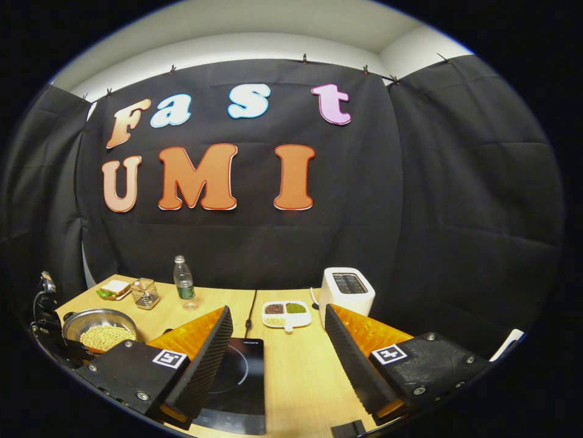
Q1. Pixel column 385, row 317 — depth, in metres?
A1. 0.819 metres

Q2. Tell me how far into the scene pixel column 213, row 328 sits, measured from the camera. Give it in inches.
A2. 4.0 inches

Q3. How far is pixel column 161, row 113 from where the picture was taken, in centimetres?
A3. 64.9 centimetres

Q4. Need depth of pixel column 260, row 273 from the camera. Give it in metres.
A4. 0.765 metres

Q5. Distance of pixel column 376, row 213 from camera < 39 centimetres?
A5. no

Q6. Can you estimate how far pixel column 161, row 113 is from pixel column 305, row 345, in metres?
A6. 1.185 metres

